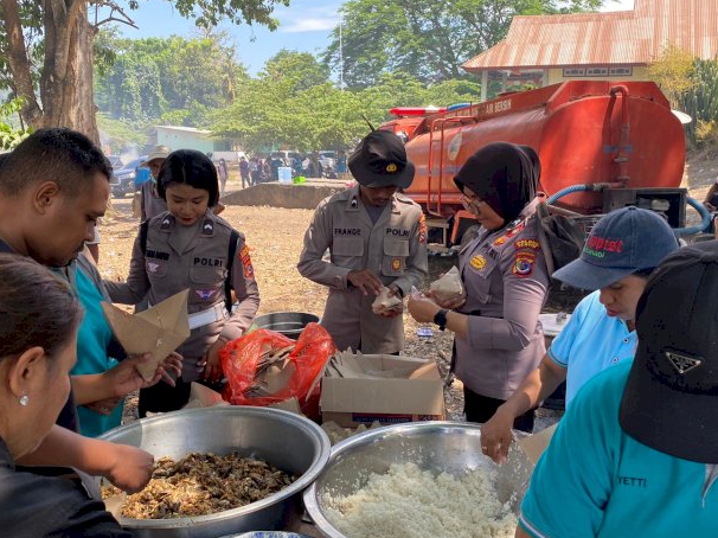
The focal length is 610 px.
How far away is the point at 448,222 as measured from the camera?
9.12 metres

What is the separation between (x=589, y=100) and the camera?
707 cm

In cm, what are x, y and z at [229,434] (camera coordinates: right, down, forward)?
(-53, 67, 245)

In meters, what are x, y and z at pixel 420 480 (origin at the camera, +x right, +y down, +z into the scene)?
(0.23, 0.80, 2.27)

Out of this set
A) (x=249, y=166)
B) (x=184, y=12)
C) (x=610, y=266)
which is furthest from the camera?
(x=249, y=166)

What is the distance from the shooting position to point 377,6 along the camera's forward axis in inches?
1921

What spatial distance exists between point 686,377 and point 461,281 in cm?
192

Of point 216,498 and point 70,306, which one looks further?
point 216,498

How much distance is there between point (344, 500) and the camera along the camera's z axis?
2144 millimetres

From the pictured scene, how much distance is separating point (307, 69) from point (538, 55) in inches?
943

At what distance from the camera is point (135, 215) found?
16375 mm

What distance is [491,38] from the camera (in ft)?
152

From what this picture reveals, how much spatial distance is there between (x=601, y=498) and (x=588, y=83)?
704 cm

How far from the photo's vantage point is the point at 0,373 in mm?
1086

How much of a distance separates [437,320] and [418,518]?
3.13 feet

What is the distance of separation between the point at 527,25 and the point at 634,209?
31930 millimetres

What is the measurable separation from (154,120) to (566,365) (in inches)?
3255

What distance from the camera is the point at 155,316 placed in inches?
86.6

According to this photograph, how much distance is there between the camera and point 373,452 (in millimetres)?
2306

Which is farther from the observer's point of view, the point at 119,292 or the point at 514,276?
the point at 119,292

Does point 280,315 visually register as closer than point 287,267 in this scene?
Yes

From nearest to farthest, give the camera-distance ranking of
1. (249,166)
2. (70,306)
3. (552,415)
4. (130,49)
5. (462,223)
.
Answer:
(70,306)
(552,415)
(462,223)
(249,166)
(130,49)

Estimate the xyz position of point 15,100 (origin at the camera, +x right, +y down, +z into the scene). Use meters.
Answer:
(-5.49, -2.70, 9.76)
